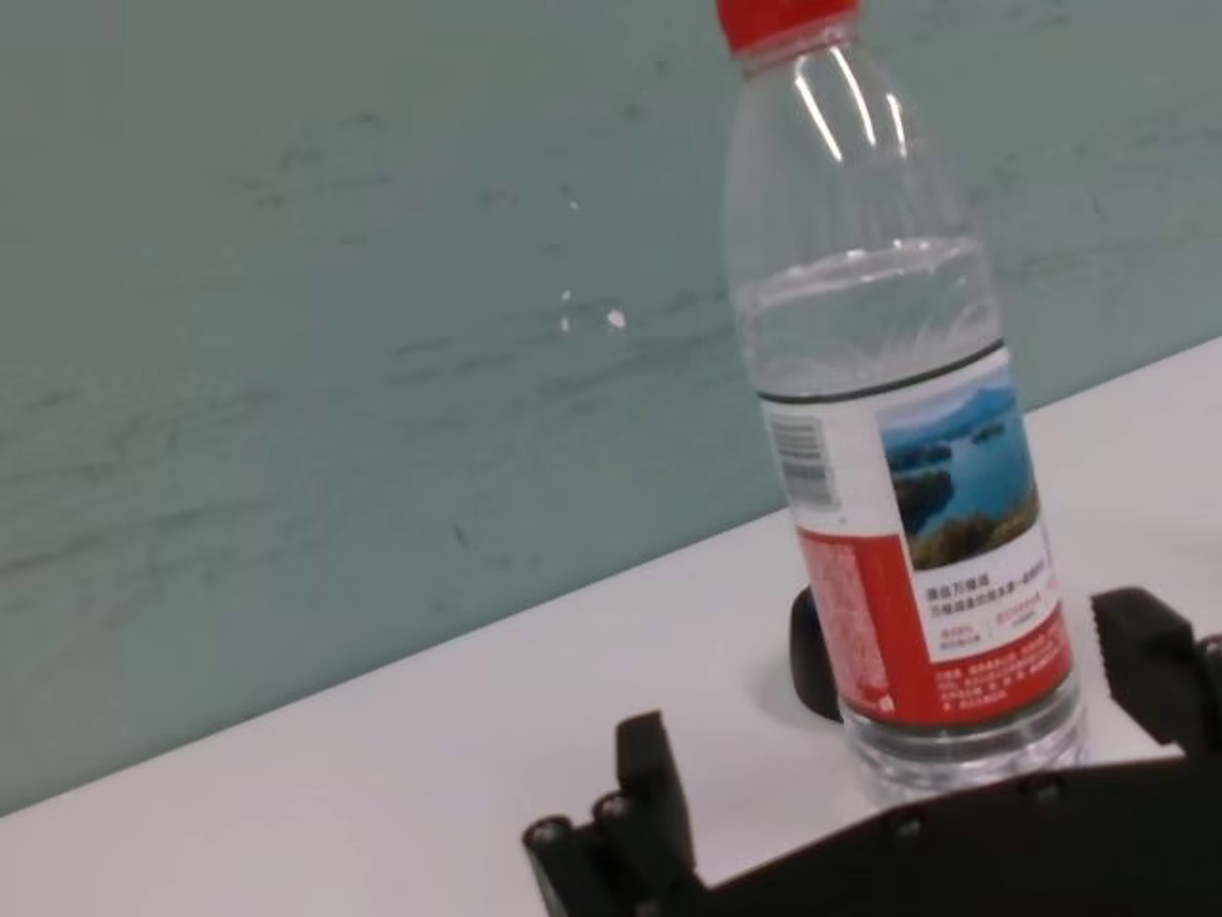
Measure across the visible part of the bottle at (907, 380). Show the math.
Real size ≈ 5.9 cm
Endpoints: (764, 411), (1006, 359)
Size in the image = √((1006 − 764)² + (411 − 359)²) = 248 px
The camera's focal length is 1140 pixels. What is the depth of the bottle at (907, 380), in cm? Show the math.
Depth = focal length × real size ÷ size in the image = 1140 × 5.9 ÷ 248 = 27.1 cm
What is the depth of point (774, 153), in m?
0.27
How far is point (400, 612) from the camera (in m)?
0.55
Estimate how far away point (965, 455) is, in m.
0.27
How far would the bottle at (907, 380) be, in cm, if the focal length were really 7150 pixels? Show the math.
Depth = focal length × real size ÷ size in the image = 7150 × 5.9 ÷ 248 = 170.1 cm
